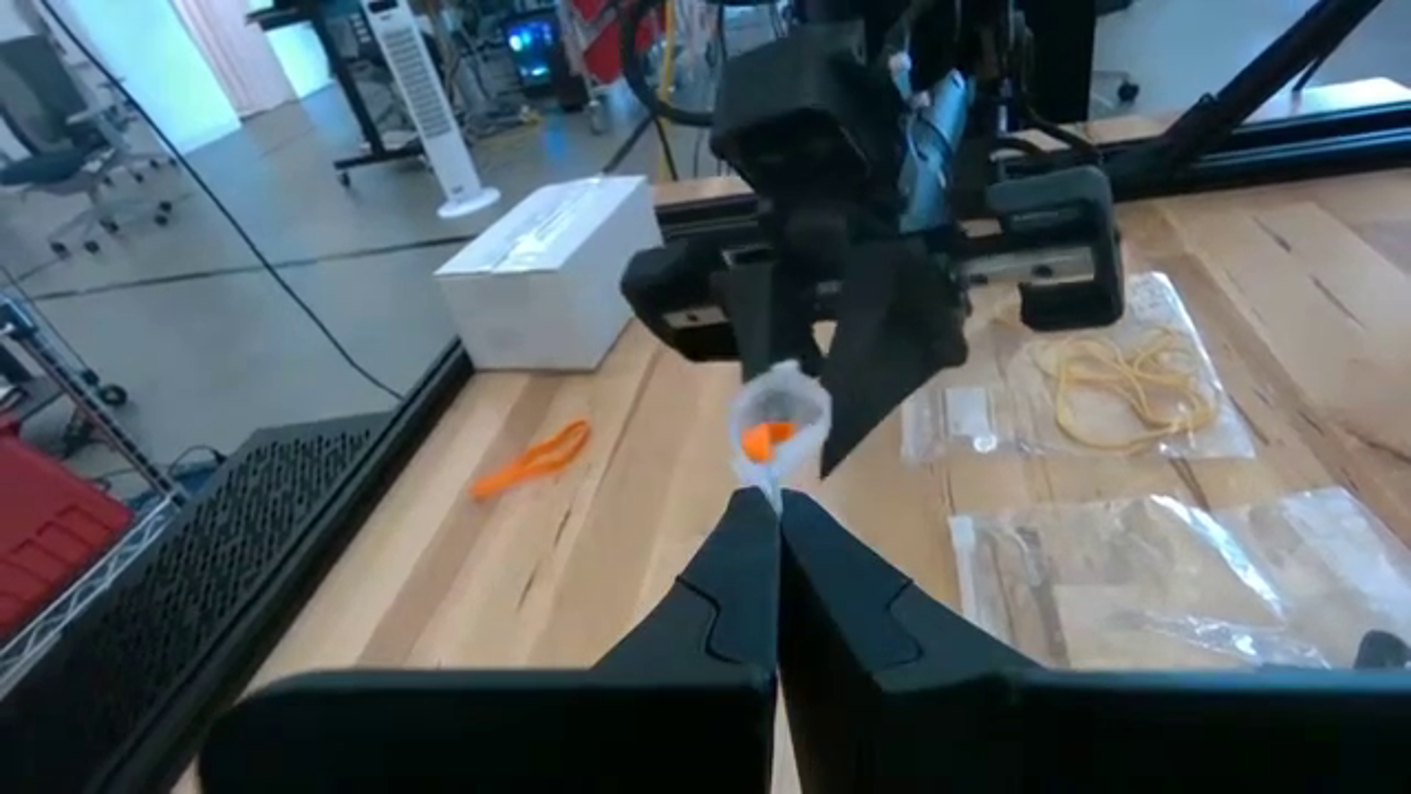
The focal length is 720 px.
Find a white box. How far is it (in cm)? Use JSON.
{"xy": [541, 312], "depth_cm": 48.1}
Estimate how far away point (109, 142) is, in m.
4.124
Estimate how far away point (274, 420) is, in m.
2.028
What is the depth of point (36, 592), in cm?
91.6
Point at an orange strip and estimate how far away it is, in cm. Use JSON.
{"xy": [545, 459], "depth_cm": 42.2}
